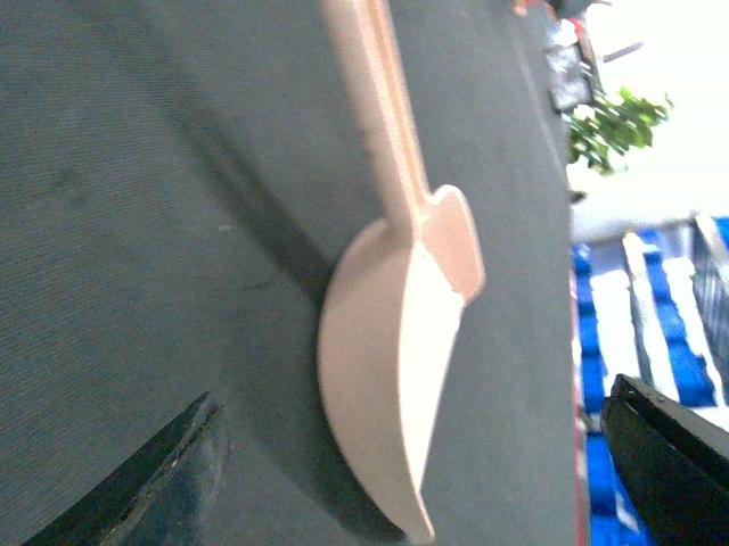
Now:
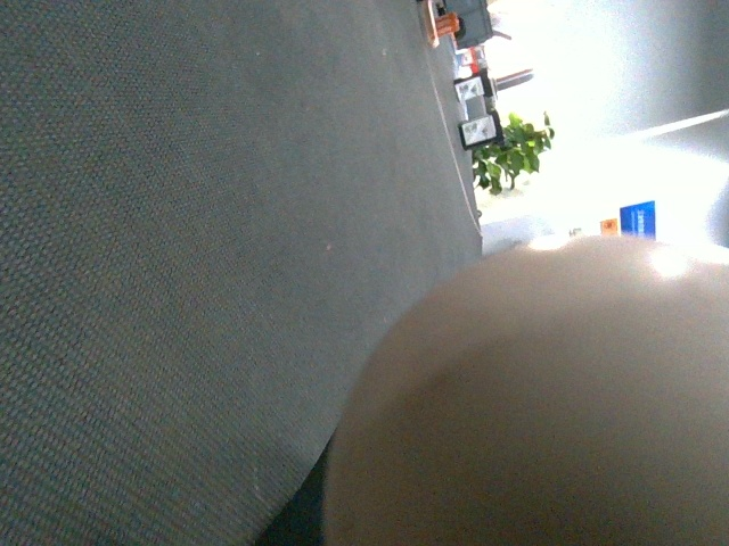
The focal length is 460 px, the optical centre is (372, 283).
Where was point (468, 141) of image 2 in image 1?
[559, 104]
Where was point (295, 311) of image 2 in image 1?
hidden
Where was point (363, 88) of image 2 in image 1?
[443, 37]
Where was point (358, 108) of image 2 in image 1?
[438, 50]
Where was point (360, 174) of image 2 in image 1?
[438, 94]
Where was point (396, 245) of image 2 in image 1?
[468, 154]
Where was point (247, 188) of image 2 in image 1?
hidden
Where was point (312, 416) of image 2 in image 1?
hidden
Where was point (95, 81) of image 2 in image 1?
out of view
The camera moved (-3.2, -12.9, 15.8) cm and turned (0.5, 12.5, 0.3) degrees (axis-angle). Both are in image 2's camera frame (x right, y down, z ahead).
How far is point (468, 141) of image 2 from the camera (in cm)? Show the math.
Match in image 1: (559, 104)
Lens distortion: small
With the camera's turn undone = (559, 104) rotated by (-0.5, -12.5, -0.3) degrees = (449, 119)
Disparity in y = 119 − 141 = -22 px
Pixels from centre = 119 − 283 = -164 px
Depth = (focal length × move down − pixels from centre × move ahead) ÷ disparity = (460 × (-12.9) − (-164) × 15.8) ÷ (-22) = (-5934 − (-2591.2)) ÷ (-22) = -3342.8 ÷ (-22) = 151.9 cm
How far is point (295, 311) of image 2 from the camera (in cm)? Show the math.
Match in image 1: hidden, so can't triangulate
Depth by eye ≈ 24.0 cm
